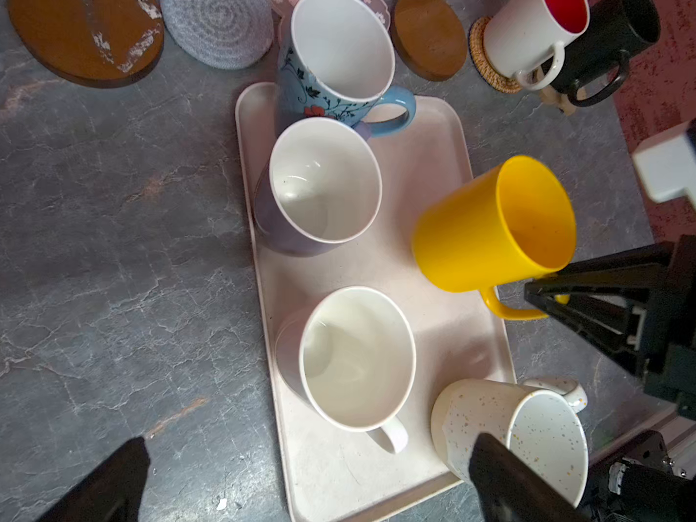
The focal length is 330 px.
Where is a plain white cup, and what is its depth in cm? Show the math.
Position in the image: (542, 19)
Endpoints: (505, 5), (566, 44)
Size in the image = sqrt((566 - 505)**2 + (44 - 5)**2) = 72 px
Actual size ~ 8.5 cm
Depth = focal length * actual size / size in the image = 330 * 8.5 / 72 = 39.0 cm
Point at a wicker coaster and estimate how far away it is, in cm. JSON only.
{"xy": [500, 82], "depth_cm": 44.4}
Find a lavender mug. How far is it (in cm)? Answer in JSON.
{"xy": [317, 194], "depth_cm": 31.4}
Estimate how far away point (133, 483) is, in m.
0.09
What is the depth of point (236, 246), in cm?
29.3
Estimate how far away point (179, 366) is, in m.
0.26
